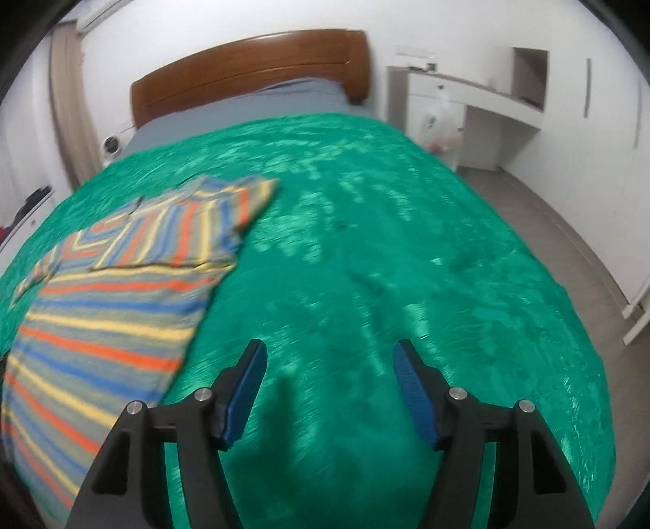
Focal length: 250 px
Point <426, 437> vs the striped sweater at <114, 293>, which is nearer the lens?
Point <426, 437>.

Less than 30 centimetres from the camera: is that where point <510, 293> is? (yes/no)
Yes.

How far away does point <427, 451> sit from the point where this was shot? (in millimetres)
~100 millimetres.

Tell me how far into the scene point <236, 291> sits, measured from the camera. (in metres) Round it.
~0.18 metres.

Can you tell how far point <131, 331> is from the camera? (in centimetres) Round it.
~15 centimetres.

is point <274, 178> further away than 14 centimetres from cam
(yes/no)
Yes.

